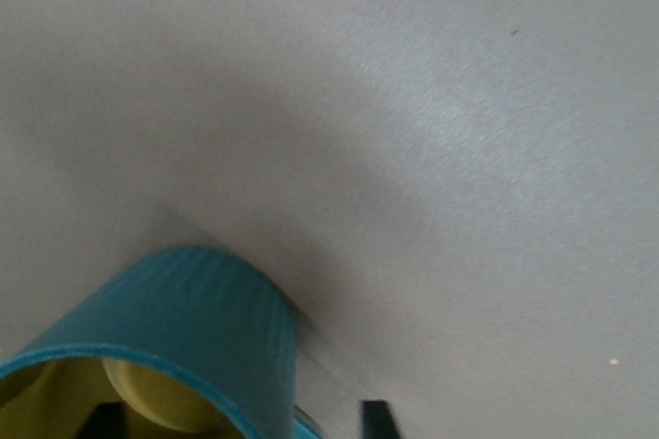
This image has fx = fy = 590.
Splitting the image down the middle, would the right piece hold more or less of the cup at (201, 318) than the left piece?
Less

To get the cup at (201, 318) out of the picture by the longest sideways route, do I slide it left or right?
Right

